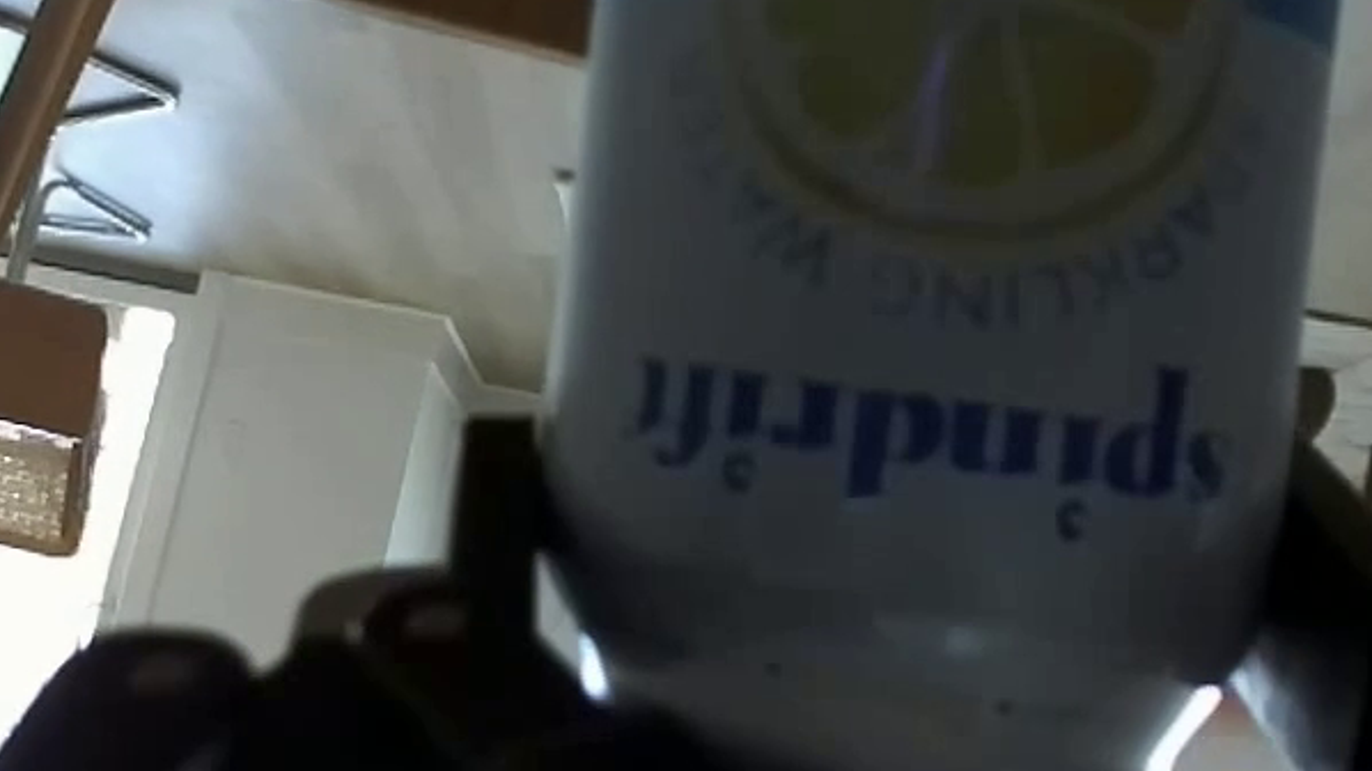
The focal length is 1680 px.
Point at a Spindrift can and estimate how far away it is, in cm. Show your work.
Position in the image: (923, 352)
Edges: (588, 86), (1315, 171)
Size in the image = sqrt((1315 - 588)^2 + (171 - 86)^2) = 732 px
Real size ≈ 5.6 cm
Distance from the camera = focal length * real size / size in the image = 1680 * 5.6 / 732 = 12.9 cm
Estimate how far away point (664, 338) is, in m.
0.13
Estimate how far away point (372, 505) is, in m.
4.72
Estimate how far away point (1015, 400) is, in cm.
12.3
